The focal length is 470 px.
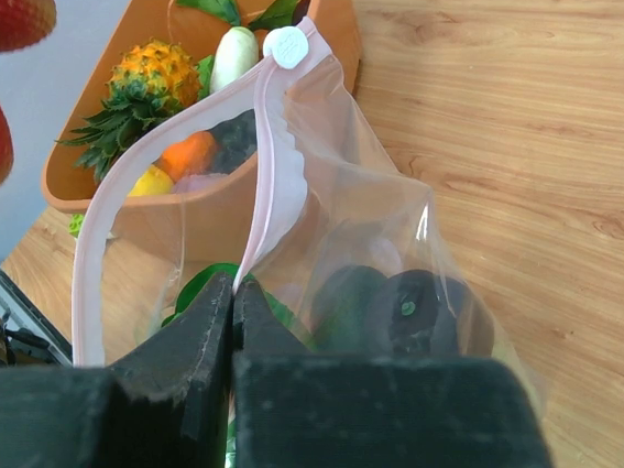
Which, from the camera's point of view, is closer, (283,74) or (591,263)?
(283,74)

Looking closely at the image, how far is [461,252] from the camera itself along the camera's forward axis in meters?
0.433

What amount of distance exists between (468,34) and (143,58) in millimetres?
364

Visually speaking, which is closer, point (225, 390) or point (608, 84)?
point (225, 390)

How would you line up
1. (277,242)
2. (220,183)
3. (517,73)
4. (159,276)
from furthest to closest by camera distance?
1. (159,276)
2. (517,73)
3. (220,183)
4. (277,242)

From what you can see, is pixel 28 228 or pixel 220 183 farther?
pixel 28 228

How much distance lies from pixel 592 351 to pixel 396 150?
0.253m

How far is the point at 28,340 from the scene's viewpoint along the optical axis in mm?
539

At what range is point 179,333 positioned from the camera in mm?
93

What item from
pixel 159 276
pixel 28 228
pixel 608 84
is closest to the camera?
pixel 608 84

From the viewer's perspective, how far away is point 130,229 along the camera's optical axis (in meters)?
0.434

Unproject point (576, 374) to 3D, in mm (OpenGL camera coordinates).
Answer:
(185, -100, -359)

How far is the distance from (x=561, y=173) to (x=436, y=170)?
0.346 feet

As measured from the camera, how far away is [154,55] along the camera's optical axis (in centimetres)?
48.5

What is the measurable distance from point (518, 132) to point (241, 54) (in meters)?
0.332

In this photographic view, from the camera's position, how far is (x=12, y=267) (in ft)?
2.192

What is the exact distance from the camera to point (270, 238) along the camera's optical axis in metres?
0.144

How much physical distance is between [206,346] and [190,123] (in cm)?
11.3

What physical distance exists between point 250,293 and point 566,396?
0.316 m

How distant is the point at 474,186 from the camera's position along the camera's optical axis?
45.9 cm

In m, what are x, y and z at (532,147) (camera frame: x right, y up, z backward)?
(0.200, 0.080, -0.458)

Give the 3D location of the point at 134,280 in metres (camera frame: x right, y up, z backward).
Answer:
(-0.218, -0.057, -0.560)

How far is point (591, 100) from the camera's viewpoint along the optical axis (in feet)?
1.510
